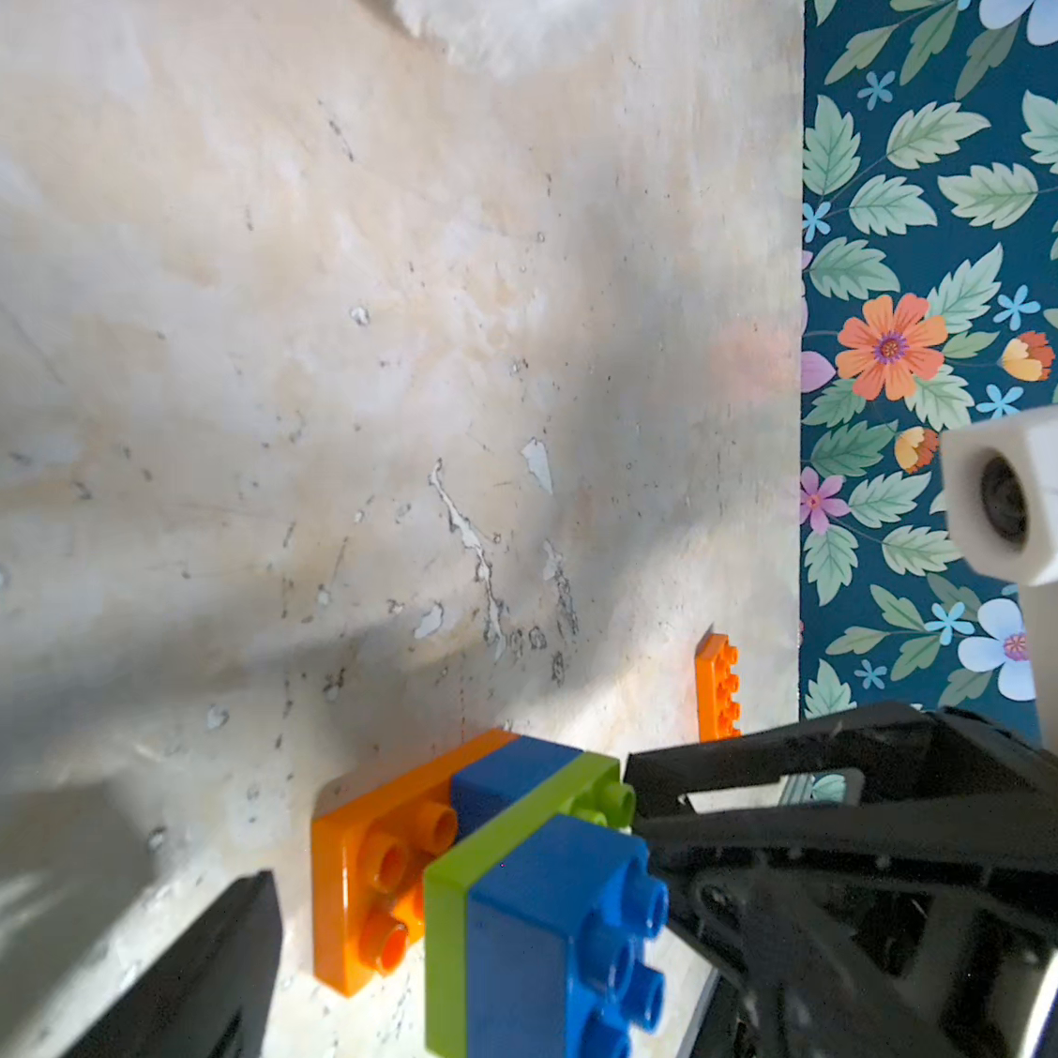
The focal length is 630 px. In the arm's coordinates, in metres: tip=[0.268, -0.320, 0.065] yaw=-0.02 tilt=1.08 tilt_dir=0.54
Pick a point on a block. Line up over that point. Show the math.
Block: at (530, 918)
Spot straight below the gripper: (325, 839)
Offset right in the image ≈ 0.004 m
Offset up in the image ≈ -0.004 m
Image right, in the arm's axes = (cos(yaw), sin(yaw)) = (cos(-0.02), sin(-0.02)) = (1.000, -0.020)
Image up, in the arm's axes = (-sin(yaw), cos(yaw)) = (0.020, 1.000)
Move = offset right · image right + offset up · image up = 0.004 · (1.000, -0.020) + (-0.004) · (0.020, 1.000) = (0.004, -0.004) m
Target = tip + move = (0.268, -0.320) + (0.004, -0.004) = (0.272, -0.324) m
Distance to move = √(0.004² + (-0.004)²) = 0.006 m
Lined up before the move (within 0.02 m)? 0.006 < 0.02, so yes
